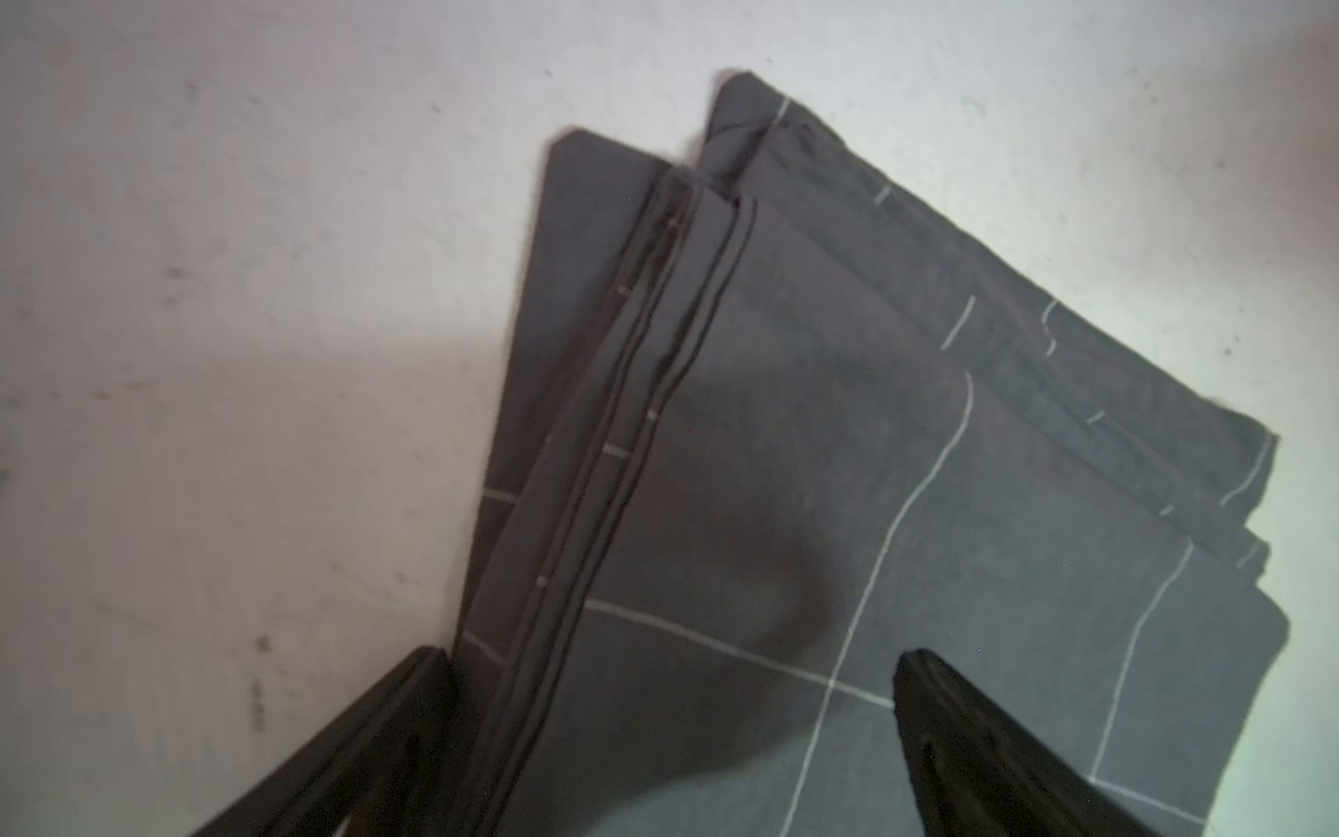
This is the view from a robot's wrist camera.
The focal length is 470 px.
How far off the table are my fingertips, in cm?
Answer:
The drop is 1.5 cm.
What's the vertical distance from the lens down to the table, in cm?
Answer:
The camera is at 10.3 cm.
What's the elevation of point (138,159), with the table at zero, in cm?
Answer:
Its height is 0.0 cm.
